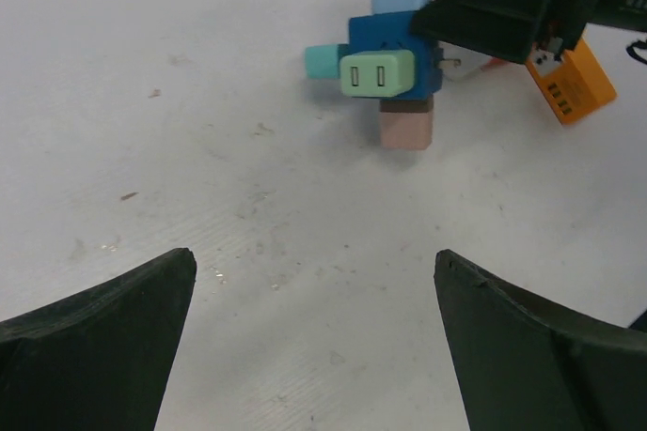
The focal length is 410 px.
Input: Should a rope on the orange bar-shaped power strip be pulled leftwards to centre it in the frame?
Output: yes
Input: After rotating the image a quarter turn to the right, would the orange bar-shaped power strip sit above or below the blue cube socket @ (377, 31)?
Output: below
